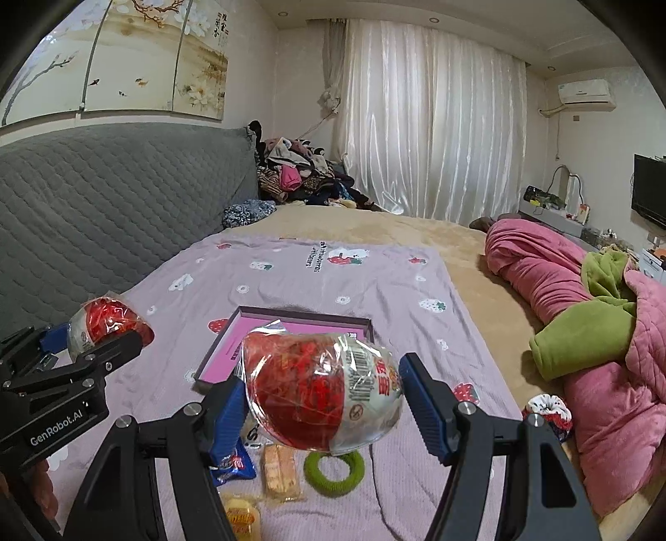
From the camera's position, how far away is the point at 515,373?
429 millimetres

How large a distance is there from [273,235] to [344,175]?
139.1cm

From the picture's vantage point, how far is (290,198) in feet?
5.93

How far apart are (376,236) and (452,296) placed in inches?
21.79

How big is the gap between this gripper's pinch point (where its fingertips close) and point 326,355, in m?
0.04

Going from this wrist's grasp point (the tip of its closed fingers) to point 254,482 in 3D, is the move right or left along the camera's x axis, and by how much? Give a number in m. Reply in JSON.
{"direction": "left", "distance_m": 0.099}

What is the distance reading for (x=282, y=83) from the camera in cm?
208.7

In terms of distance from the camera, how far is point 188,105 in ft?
3.37

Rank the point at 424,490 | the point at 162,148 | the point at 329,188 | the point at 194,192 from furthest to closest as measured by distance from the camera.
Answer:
the point at 329,188, the point at 194,192, the point at 162,148, the point at 424,490

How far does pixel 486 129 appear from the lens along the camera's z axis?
1.98 metres

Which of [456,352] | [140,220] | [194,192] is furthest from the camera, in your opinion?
[194,192]

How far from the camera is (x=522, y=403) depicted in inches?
14.10

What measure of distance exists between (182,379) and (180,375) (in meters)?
0.01

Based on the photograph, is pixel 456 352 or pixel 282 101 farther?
pixel 282 101

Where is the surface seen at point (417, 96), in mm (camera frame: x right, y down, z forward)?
(880, -1969, 1924)

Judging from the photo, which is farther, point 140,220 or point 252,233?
point 252,233

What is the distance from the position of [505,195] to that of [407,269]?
2.58 m

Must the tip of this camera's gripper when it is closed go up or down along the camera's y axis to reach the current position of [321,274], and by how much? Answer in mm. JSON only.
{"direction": "up", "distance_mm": 85}

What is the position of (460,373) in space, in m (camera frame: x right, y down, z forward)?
(0.251, 0.160, 0.434)

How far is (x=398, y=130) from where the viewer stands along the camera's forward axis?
2.12 meters

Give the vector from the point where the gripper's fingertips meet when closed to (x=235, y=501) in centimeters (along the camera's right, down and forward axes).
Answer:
(-11.0, 20.5, 7.4)

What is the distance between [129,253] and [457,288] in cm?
110.5

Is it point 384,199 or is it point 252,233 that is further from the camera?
point 384,199

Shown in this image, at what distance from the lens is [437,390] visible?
0.258 feet

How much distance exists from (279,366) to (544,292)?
2.567 feet

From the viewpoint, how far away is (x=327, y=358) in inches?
3.51

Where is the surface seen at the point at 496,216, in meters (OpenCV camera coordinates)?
(1.964, -0.886, 2.471)
